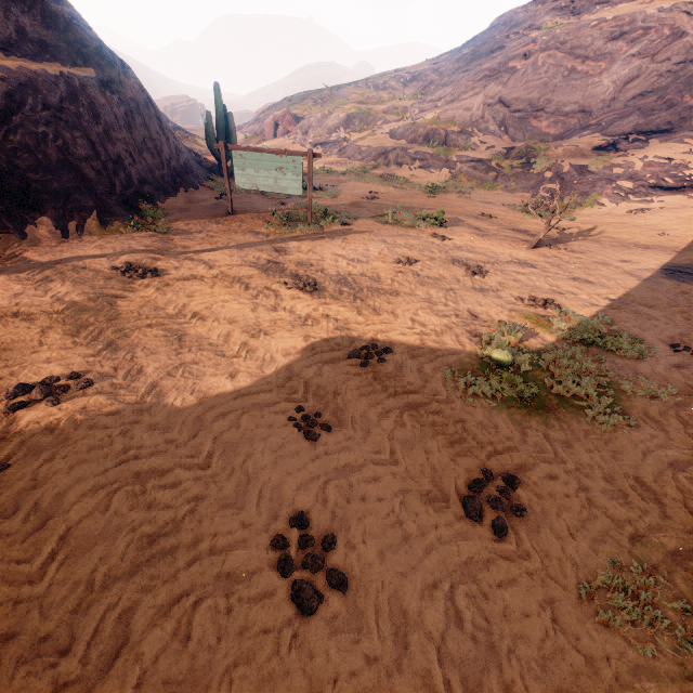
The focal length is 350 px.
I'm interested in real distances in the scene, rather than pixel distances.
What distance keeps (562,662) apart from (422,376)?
3268mm

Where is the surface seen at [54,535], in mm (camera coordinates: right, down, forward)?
(-2434, 1576, 2891)

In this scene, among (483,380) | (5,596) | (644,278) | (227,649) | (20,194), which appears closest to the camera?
(227,649)

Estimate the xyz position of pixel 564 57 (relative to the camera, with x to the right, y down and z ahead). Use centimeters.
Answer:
(1502, -1987, 2386)

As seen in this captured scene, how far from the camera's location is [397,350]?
224 inches

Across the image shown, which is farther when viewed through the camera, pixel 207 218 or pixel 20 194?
pixel 207 218

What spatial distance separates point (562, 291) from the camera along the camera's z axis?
27.3 ft

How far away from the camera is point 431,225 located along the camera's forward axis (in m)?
12.7

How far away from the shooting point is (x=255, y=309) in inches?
257

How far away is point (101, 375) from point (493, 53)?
4313cm

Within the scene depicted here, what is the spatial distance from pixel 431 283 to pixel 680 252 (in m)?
8.96

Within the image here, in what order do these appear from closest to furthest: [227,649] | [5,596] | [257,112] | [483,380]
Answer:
[227,649] → [5,596] → [483,380] → [257,112]

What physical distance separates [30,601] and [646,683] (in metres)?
4.40

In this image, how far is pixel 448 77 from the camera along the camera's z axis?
3647 cm

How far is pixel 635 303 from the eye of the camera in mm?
8000

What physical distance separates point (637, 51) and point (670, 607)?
31622 mm

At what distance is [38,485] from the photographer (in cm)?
329

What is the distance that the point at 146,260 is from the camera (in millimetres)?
7887

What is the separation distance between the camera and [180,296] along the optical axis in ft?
22.0

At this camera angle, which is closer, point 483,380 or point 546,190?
point 483,380

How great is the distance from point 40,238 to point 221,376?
7.11m

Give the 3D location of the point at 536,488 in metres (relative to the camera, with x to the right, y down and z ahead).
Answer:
(2.01, 1.50, 3.66)

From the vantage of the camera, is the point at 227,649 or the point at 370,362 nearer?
the point at 227,649
